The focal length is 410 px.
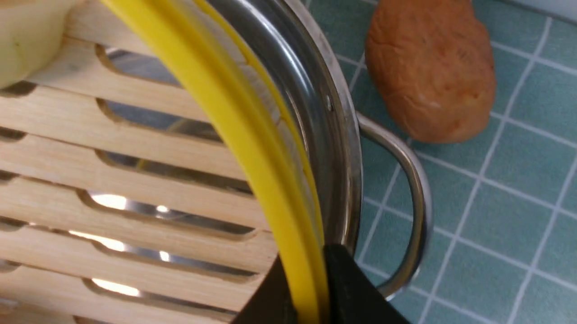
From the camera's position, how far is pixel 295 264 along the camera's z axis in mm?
77

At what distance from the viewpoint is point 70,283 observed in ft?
0.45

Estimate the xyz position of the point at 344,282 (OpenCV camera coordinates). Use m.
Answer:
(0.011, 0.026, 0.092)

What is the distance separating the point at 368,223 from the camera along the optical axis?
261 millimetres

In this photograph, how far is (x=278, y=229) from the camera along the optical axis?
7.4 cm

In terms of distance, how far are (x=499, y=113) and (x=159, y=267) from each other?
0.22 meters

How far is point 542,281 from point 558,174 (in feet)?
0.21

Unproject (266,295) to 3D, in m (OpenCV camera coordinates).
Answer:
(-0.007, 0.027, 0.088)

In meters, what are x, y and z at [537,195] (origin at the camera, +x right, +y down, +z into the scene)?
(0.145, 0.016, 0.249)

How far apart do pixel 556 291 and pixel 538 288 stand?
10mm

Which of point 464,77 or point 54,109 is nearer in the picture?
point 54,109

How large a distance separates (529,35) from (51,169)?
0.26 meters

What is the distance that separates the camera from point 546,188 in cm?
24.9

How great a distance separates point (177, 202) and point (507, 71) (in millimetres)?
221

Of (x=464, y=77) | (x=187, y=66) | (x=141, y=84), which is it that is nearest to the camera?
(x=187, y=66)

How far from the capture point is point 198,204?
127 mm

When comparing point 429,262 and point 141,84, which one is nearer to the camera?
point 141,84

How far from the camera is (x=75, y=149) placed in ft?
0.41

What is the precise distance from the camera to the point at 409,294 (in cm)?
25.7

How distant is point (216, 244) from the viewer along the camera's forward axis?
129mm

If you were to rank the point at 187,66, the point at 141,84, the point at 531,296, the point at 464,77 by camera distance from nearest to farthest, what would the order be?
the point at 187,66, the point at 141,84, the point at 464,77, the point at 531,296

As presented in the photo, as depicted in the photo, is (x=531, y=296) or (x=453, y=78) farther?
(x=531, y=296)

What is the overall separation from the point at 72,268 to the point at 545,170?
0.831 feet
